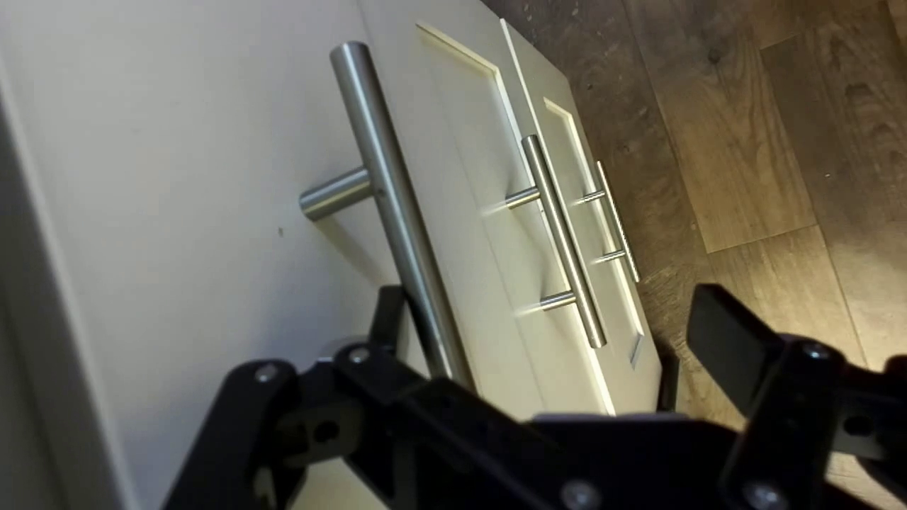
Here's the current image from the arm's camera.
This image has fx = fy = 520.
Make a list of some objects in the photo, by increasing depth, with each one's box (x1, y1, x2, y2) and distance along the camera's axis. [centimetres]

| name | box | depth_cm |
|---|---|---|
| white cabinet | [0, 0, 658, 509] | 11.9 |
| white cabinet | [502, 21, 660, 414] | 55.8 |

